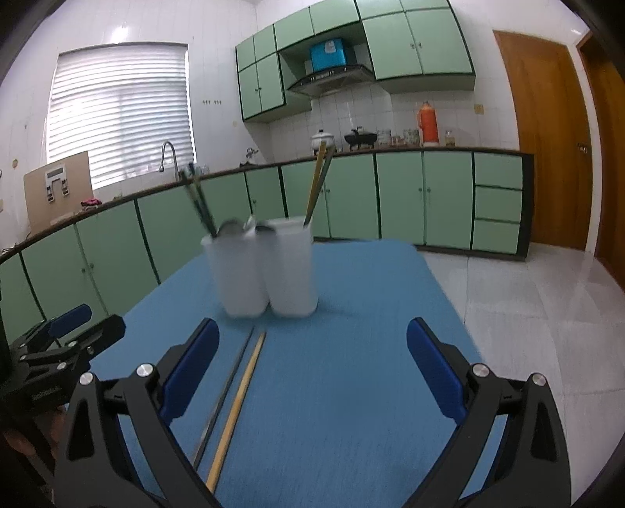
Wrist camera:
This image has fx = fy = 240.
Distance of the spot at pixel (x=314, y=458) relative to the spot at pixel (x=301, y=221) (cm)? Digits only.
28.6
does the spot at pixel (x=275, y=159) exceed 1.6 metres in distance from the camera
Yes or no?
Yes
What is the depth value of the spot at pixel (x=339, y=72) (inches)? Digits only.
60.2
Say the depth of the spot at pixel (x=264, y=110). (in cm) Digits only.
206.9
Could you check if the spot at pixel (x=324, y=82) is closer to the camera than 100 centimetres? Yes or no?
No
